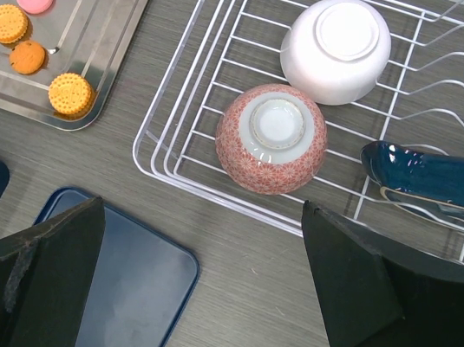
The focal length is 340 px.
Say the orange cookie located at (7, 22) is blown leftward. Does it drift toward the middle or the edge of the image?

the edge

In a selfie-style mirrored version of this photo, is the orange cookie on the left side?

no

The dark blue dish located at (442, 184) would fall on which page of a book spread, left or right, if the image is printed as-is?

right

